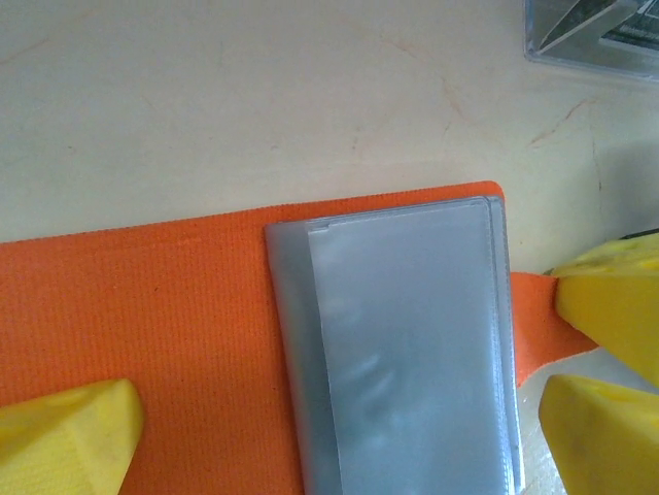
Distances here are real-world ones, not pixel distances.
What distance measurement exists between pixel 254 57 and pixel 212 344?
74 millimetres

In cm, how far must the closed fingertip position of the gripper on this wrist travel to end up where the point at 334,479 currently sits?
3.0

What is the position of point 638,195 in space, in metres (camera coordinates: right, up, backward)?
(0.138, 0.023, -0.178)

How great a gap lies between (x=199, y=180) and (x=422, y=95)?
0.241ft

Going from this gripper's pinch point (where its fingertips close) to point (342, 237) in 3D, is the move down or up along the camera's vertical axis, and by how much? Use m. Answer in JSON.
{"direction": "up", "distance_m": 0.037}

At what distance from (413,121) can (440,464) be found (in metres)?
0.102

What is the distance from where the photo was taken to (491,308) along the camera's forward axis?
0.120 m

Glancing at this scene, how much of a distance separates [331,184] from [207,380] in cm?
6.1

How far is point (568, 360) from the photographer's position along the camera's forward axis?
16.5 cm

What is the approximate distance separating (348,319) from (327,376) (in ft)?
0.051

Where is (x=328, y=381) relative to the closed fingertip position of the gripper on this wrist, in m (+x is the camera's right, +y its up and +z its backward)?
(-0.002, 0.001, -0.010)

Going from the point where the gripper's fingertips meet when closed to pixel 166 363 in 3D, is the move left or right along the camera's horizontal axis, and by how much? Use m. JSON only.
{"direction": "left", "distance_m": 0.041}

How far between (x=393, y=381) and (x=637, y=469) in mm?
55

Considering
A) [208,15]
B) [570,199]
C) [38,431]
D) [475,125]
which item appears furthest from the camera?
[570,199]

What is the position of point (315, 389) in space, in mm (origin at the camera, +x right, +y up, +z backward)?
(-4, -37, -104)

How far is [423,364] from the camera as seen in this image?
0.366 ft

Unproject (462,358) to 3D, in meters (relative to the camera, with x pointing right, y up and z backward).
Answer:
(0.038, -0.032, -0.116)

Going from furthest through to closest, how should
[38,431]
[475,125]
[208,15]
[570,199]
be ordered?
[570,199], [475,125], [208,15], [38,431]

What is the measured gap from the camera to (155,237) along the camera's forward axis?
0.095 meters

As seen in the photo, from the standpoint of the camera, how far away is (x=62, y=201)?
3.44 inches

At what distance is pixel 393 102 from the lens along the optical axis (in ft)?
0.399

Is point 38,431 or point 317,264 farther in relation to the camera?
point 317,264

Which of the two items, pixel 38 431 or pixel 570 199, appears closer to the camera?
pixel 38 431

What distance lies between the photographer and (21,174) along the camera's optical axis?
0.084 m

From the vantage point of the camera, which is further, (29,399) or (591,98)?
(591,98)

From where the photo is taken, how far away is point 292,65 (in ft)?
0.353

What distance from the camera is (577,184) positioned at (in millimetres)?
160
